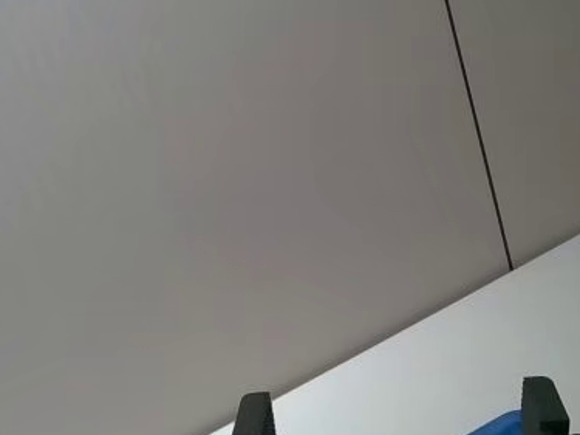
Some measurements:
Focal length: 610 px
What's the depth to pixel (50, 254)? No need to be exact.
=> Around 46 cm
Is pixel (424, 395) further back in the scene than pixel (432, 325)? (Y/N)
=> N
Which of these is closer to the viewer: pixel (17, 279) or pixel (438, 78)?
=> Pixel (17, 279)
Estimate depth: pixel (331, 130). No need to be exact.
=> Around 53 cm
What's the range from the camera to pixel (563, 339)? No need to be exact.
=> Around 49 cm
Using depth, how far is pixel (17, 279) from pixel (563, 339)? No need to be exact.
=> Around 42 cm
